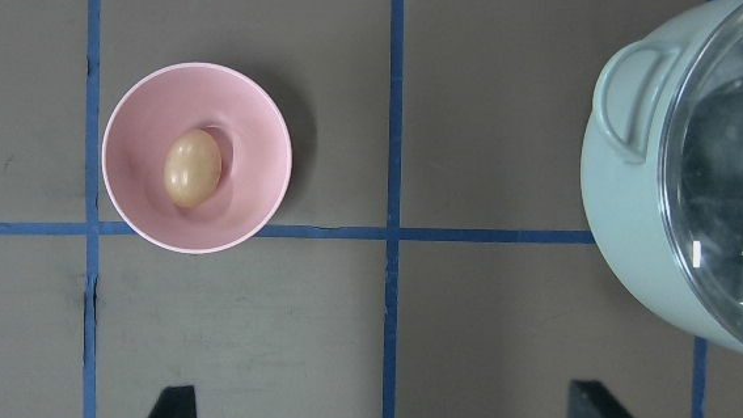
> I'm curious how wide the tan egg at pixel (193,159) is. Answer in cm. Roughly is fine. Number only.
4
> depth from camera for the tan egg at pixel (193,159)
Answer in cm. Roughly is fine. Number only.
45
